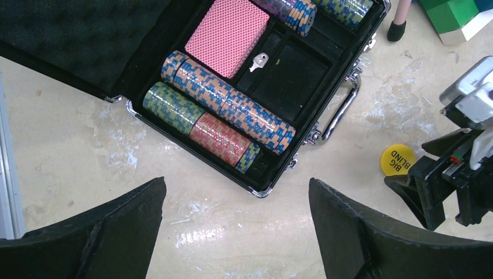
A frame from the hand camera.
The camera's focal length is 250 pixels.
The lateral offset of the yellow button seen at [397, 158] from the gripper fingertips is 21.4 centimetres to the right.
The lateral offset of the small key seen at [261, 59] from the gripper fingertips is 2.3 centimetres to the right.
Counting only the direction the gripper points, the yellow button seen at [397, 158] is ahead of the jaw tips by 13.2 centimetres.
The small key seen at [261, 59] sits 33.3 centimetres from the camera.
